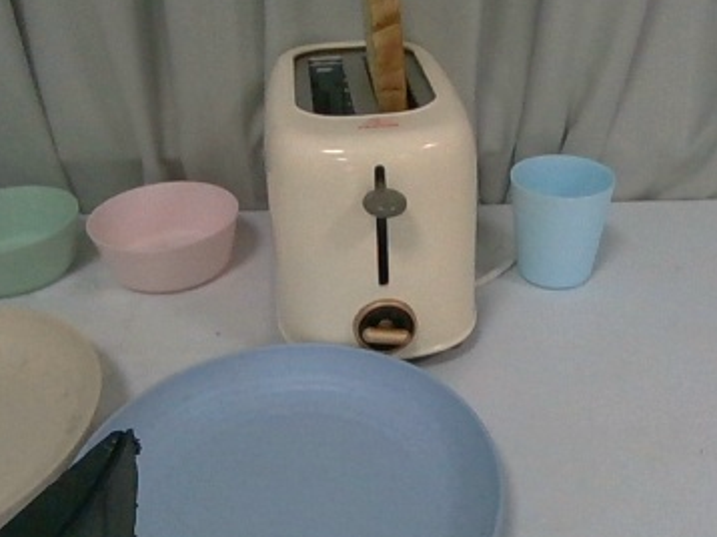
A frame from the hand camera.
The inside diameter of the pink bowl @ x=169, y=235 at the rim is 103 millimeters.
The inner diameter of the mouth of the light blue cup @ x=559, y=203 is 71 millimeters.
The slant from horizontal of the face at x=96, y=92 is 87°.
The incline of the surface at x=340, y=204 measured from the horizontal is 83°.
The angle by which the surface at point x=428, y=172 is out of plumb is 15°.
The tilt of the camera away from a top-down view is 58°.
